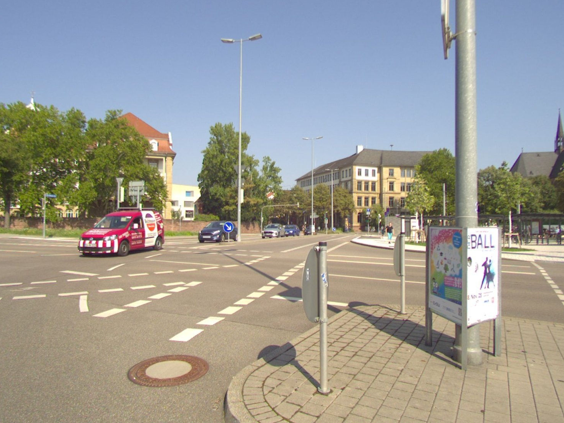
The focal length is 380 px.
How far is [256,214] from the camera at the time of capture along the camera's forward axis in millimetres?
78744

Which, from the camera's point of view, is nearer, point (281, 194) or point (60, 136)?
point (60, 136)

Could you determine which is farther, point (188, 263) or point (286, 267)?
point (188, 263)

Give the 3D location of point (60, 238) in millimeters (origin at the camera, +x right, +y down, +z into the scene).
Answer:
(-18725, 2209, 31461)

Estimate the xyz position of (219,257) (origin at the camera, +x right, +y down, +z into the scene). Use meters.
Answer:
(-2.42, 1.72, 14.57)

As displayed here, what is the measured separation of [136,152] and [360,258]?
167 ft

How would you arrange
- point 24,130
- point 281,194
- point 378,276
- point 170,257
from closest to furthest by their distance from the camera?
point 378,276 < point 170,257 < point 24,130 < point 281,194

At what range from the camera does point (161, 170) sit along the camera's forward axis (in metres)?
74.8

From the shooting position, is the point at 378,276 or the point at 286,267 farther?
the point at 286,267

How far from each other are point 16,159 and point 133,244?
3569 cm

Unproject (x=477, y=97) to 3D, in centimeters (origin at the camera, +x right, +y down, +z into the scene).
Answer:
(185, -105, 374)

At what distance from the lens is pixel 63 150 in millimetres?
54028

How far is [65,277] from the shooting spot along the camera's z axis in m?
9.66

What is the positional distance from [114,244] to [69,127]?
51.5 m

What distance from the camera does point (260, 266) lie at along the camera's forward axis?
11.8m

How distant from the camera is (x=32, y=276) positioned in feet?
32.2

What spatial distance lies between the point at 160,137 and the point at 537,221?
64710mm

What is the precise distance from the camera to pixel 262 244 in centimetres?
2384

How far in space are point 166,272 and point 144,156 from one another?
54.7m

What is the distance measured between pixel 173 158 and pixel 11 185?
37892 millimetres

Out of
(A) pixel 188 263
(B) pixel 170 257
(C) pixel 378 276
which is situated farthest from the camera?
(B) pixel 170 257

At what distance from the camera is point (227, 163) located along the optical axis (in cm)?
7577

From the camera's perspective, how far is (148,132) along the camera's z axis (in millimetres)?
76556
